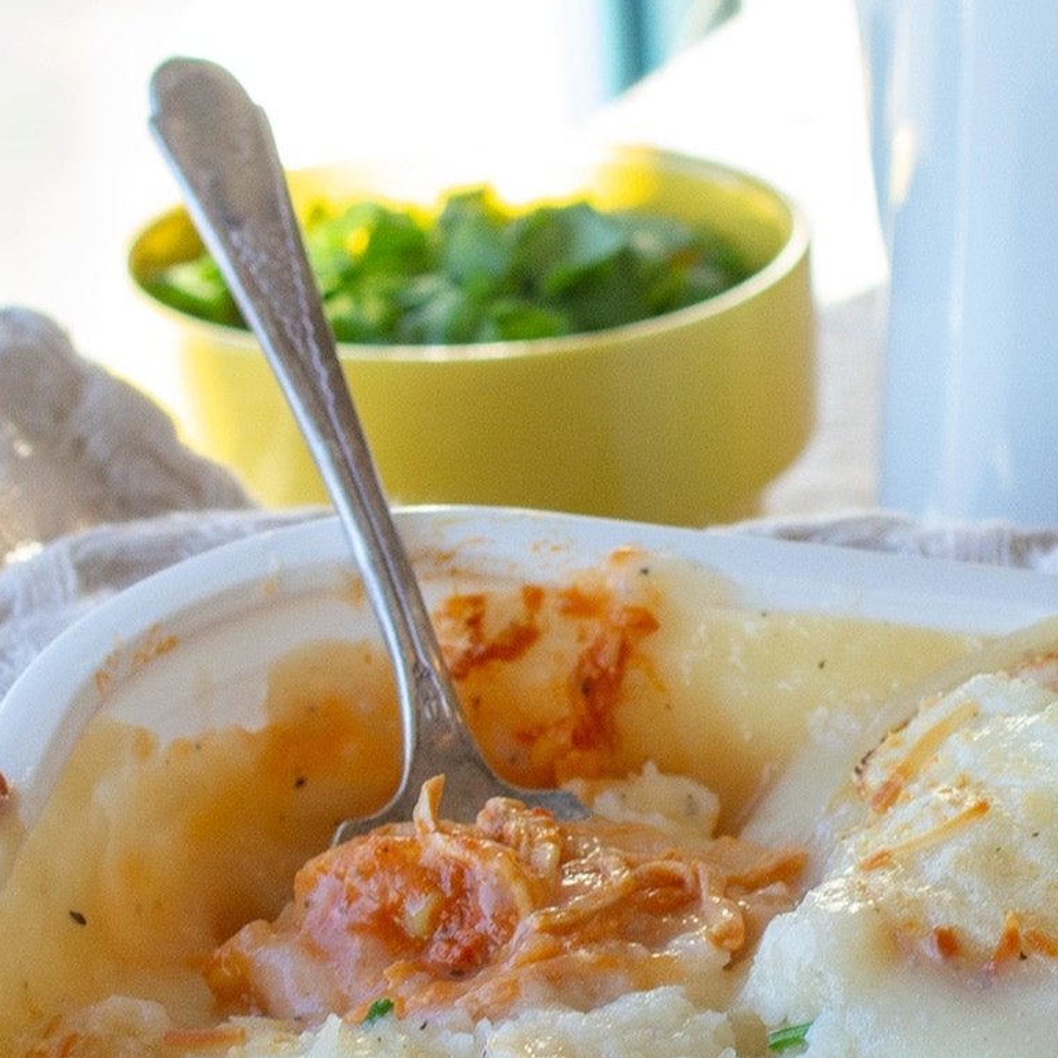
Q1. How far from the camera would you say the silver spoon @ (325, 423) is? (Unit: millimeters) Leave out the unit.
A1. 692

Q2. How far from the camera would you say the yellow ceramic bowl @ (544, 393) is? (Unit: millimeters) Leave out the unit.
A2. 814

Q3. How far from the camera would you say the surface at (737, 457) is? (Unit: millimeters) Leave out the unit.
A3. 834

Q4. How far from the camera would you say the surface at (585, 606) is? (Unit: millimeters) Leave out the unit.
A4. 685

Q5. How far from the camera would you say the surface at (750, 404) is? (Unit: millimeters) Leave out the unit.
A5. 835

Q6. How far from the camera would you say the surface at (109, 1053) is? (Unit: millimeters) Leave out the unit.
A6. 620

